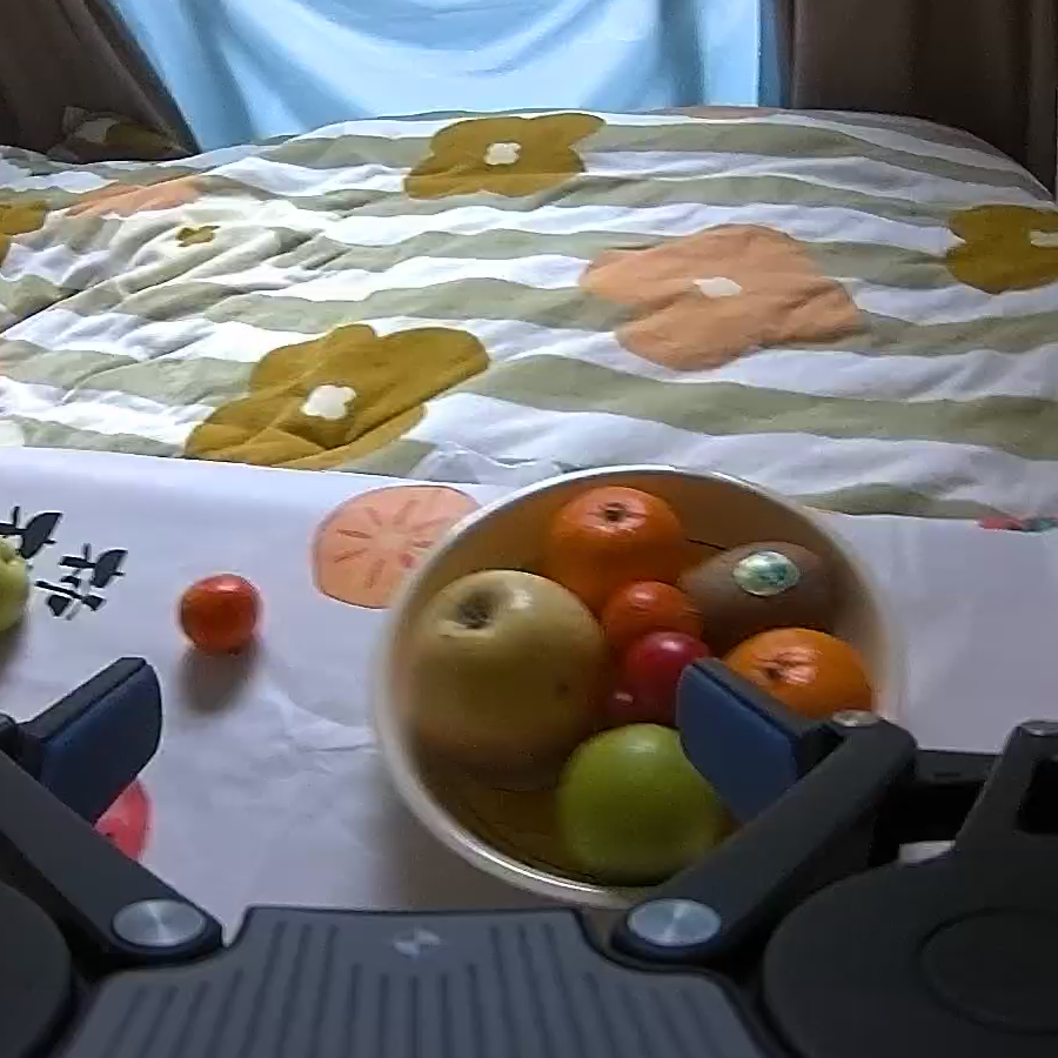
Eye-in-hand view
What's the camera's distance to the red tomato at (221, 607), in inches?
14.9 inches

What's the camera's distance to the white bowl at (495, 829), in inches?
11.4 inches

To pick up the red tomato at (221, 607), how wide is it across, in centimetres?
3.7 centimetres

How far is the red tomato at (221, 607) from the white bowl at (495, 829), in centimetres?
15.9 centimetres

